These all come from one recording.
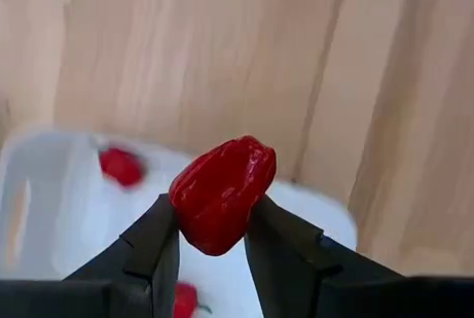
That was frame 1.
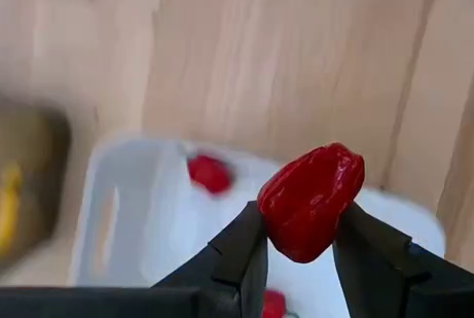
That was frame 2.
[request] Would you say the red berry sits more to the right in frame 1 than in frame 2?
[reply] no
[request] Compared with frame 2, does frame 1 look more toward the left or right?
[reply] right
